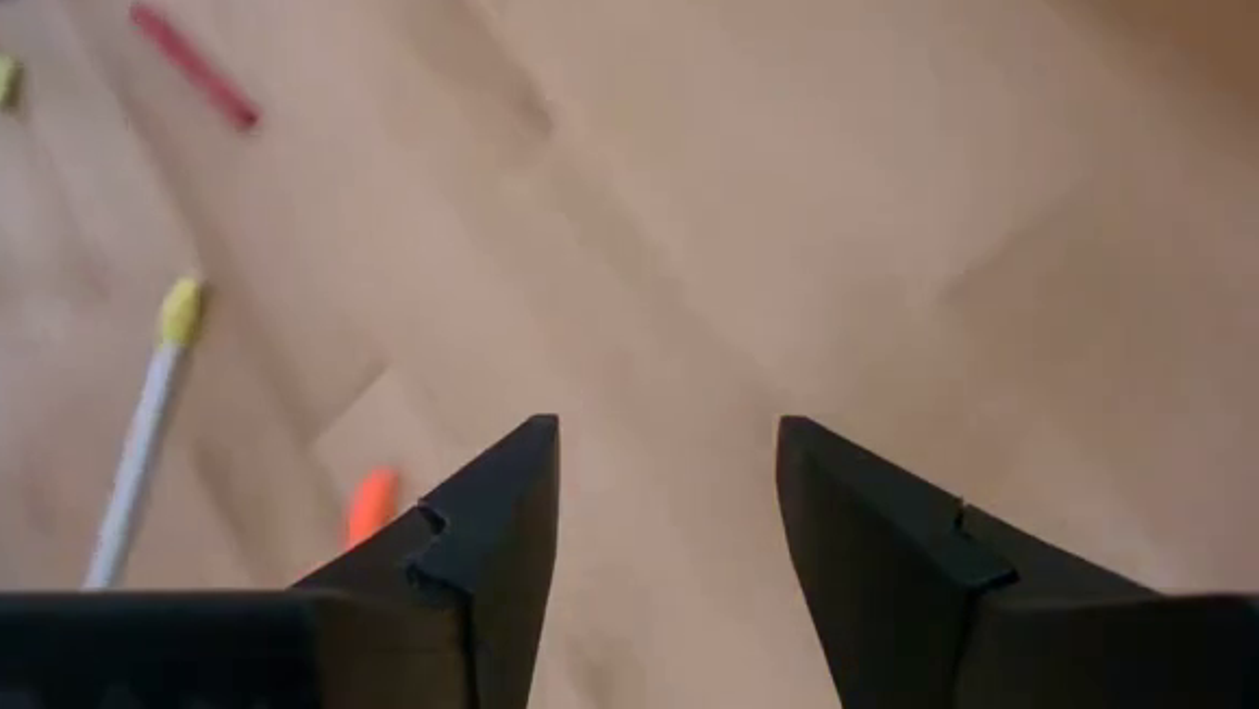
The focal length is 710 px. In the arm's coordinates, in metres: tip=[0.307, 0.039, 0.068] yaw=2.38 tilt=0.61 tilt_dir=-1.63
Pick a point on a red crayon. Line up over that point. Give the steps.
Red crayon: at (231, 101)
Where the gripper would land: (778, 422)
Gap right in the picture: about -0.194 m
Gap up in the picture: about 0.114 m
Picture right, in the arm's axes = (cos(yaw), sin(yaw)) = (cos(2.38), sin(2.38)) = (-0.724, 0.690)
Picture up, in the arm's axes = (-sin(yaw), cos(yaw)) = (-0.690, -0.724)
Move = gap right * picture right + gap up * picture up = -0.194 * (-0.724, 0.690) + 0.114 * (-0.690, -0.724) = (0.062, -0.216) m
Target = tip + move = (0.307, 0.039) + (0.062, -0.216) = (0.369, -0.177) m
Length of the move = sqrt(0.062^2 + (-0.216)^2) = 0.225 m
Lined up to begin with (within 0.02 m)? 0.225 >= 0.02, so no
